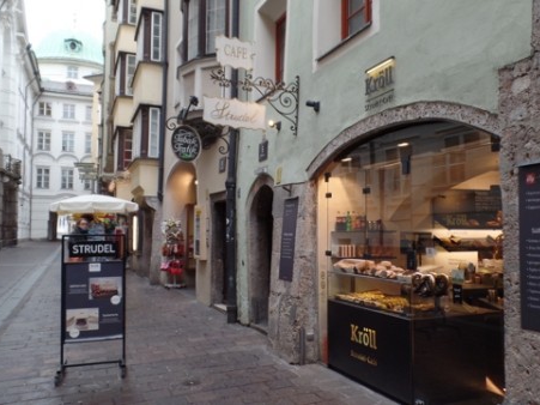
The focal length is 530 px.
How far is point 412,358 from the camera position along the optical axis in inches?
204

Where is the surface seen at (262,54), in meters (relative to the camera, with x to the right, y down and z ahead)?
(-0.12, -2.53, 9.13)

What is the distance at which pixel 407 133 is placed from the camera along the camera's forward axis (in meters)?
5.53

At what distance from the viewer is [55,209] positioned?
13038mm

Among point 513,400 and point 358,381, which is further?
point 358,381

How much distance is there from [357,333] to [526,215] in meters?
2.91

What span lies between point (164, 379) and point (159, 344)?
6.15 feet

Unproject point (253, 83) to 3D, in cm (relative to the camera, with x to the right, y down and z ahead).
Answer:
(-22, -157, 705)

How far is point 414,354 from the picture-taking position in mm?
5187

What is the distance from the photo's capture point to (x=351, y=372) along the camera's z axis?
6.16 metres

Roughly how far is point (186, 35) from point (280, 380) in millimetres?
8732

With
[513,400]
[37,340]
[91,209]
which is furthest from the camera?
[91,209]

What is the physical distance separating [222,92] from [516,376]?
28.5 ft

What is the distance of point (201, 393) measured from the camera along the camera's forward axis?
5702 millimetres

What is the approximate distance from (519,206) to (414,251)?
2537 mm

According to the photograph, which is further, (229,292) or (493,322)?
(229,292)

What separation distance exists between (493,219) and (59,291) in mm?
12134

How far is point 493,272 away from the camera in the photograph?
5.64m

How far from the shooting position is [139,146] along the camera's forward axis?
1659 cm

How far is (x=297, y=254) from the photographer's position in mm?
7073

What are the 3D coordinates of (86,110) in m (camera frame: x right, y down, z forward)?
(-18.87, -9.45, 55.92)

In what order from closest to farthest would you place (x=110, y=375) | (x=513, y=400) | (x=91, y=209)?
(x=513, y=400)
(x=110, y=375)
(x=91, y=209)
